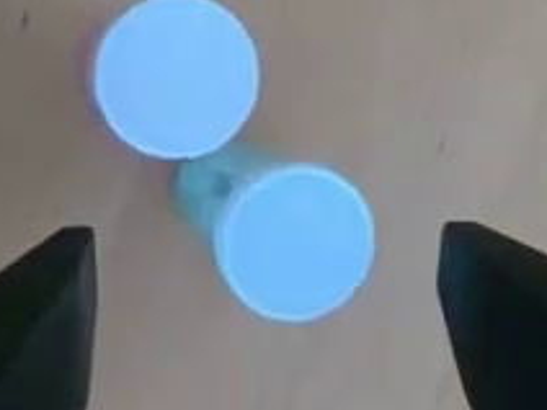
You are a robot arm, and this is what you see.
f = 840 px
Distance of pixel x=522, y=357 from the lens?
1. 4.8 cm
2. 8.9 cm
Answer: 2
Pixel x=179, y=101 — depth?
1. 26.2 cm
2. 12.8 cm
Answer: 2
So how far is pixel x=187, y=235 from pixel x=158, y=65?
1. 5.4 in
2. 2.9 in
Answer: 2
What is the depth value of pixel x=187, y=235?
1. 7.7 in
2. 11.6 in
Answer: 1
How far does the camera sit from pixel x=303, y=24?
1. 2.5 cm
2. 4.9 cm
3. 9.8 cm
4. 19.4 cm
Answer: 4
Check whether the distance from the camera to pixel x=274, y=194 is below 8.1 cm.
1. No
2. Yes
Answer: 1
